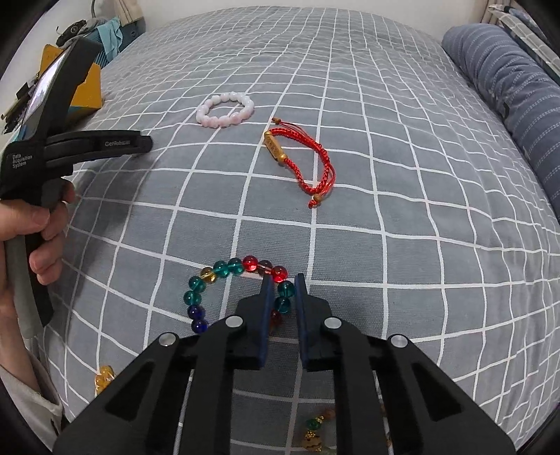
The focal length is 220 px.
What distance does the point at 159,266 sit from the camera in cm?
12.8

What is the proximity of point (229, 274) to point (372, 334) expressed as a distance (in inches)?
3.72

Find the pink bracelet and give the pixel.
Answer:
(226, 110)

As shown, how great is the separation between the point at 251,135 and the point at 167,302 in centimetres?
15.6

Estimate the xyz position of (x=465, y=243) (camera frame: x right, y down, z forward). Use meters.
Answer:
(0.150, 0.013, 0.133)

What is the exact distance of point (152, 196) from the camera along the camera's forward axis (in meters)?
0.15

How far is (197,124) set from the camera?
20.0cm

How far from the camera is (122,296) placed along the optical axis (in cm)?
11.8

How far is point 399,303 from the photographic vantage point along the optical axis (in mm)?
117

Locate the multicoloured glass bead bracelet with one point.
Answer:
(224,280)

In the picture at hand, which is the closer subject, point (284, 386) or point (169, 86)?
point (284, 386)

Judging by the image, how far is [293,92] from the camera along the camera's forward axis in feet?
0.77

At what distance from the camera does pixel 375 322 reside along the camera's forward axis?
113 mm

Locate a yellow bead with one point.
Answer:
(104, 376)

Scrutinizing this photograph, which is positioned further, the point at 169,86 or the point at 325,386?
the point at 169,86

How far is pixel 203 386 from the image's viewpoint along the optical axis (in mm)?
45

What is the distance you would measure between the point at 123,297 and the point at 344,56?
53.2 cm

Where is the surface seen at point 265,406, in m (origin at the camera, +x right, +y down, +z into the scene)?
(-0.011, 0.101, 0.091)

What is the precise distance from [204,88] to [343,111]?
7.93 inches

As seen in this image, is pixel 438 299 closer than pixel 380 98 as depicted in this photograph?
Yes
